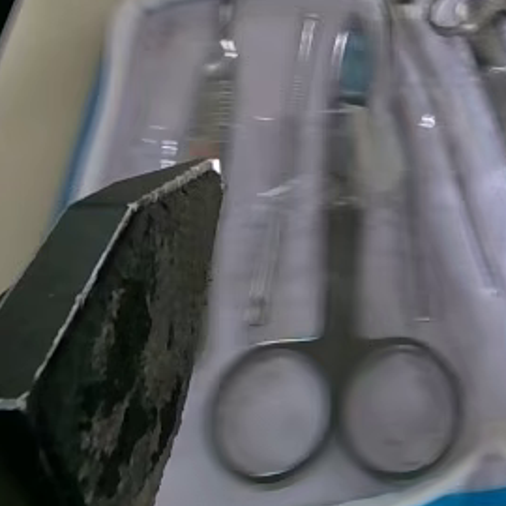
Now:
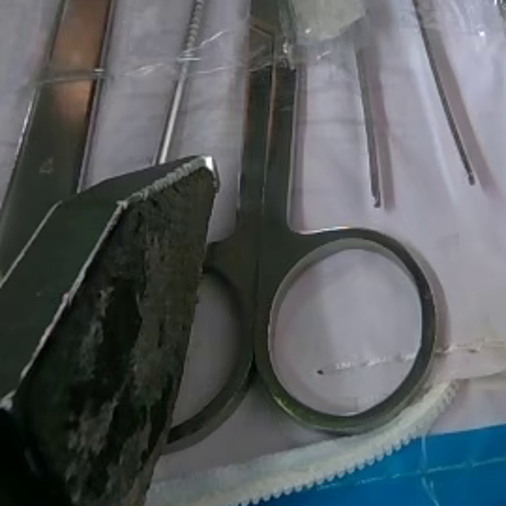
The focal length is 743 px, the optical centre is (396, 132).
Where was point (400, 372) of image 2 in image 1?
[439, 444]
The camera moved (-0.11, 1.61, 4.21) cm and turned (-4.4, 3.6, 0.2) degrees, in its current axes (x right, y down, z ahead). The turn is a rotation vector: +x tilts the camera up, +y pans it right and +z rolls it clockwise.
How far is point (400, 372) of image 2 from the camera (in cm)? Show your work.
In image 1: (439, 444)
Lens distortion: small
Without the rotation = (439, 444) rotated by (4.4, -3.6, -0.2) degrees = (393, 378)
Shift in x = 393 - 400 = -7 px, too small to triangulate
Depth ≈ 9.2 cm
